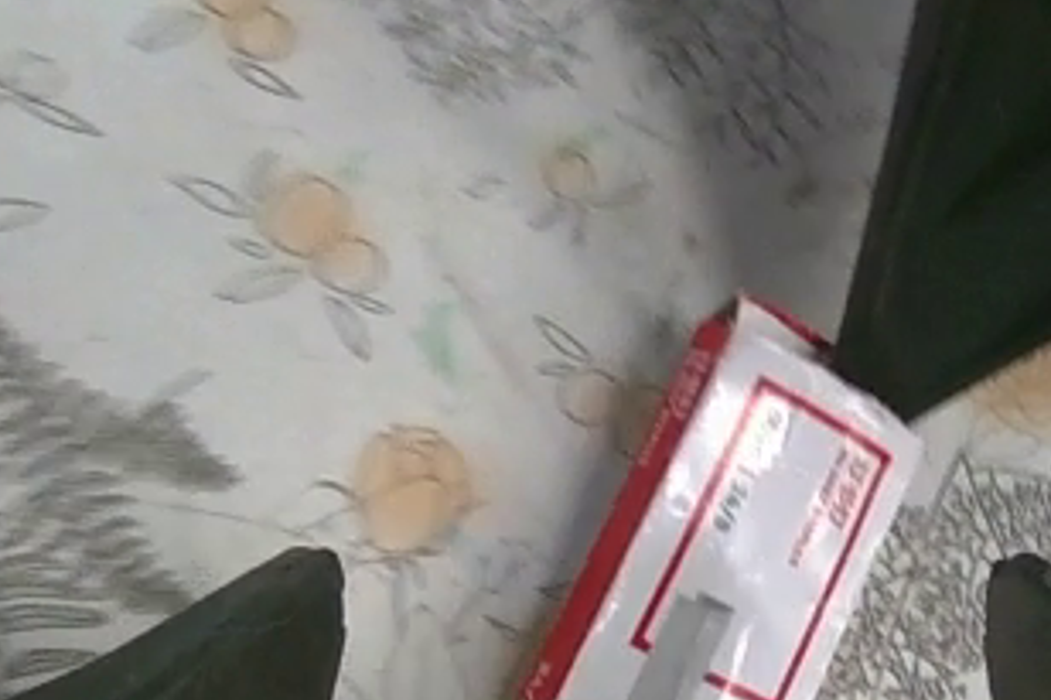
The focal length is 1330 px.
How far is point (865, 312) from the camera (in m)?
0.20
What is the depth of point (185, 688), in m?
0.10
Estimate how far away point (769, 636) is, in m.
0.19
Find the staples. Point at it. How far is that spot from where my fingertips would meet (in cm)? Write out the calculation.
Where the fingertips would meet: at (656, 580), depth ≈ 14.9 cm
Staples: at (718, 571), depth ≈ 18.8 cm
Forward = object depth − fingertip depth = 18.8 − 14.9 = 3.9 cm
Right of the fingertips ≈ 0.8 cm
Down from the fingertips ≈ 0.4 cm
Straight-line distance = √(forward² + right² + down²) = √(3.9² + 0.8² + 0.4²) = 4.0 cm
